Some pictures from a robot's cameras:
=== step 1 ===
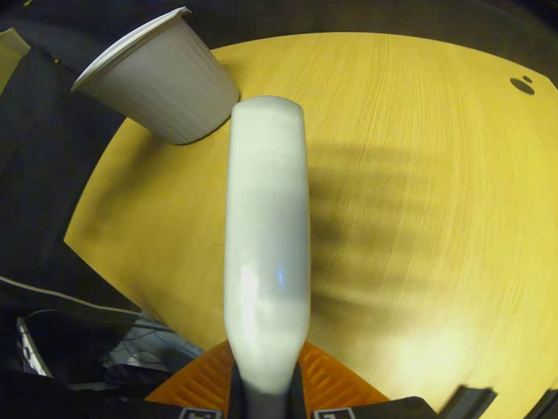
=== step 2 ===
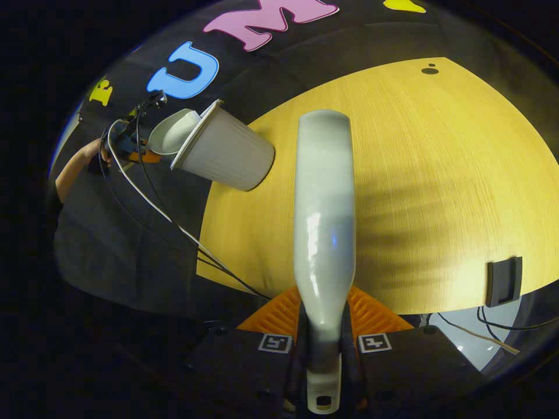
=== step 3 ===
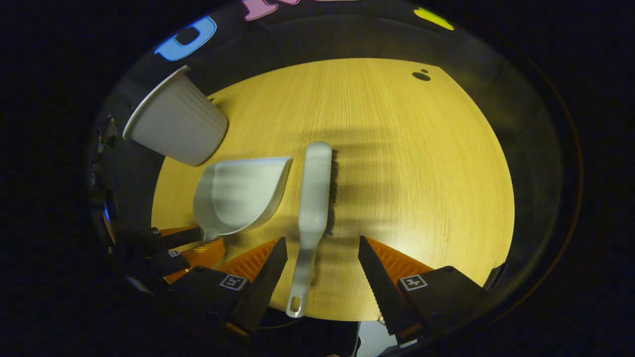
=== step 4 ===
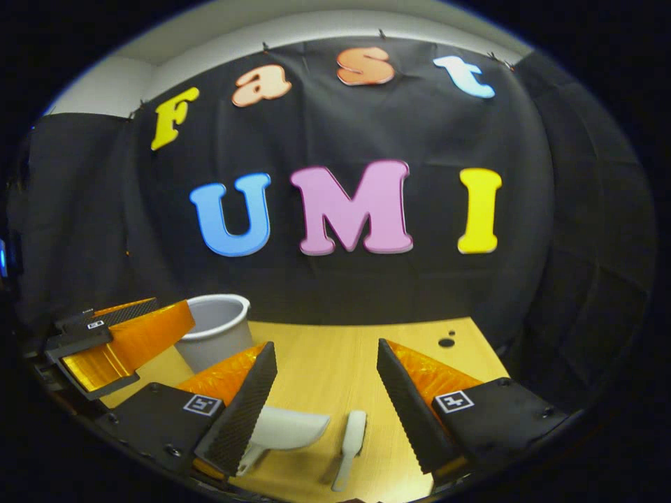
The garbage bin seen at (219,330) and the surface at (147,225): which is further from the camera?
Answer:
The surface at (147,225).
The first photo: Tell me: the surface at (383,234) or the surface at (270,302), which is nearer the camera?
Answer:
The surface at (270,302).
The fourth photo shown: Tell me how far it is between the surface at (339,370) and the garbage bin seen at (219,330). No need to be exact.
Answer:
36 cm.
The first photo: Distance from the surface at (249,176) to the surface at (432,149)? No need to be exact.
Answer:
27 cm.
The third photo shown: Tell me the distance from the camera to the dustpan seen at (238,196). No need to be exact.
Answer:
27 cm.
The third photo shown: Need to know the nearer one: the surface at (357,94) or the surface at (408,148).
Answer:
The surface at (408,148).
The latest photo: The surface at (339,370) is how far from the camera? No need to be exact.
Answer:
53 cm.
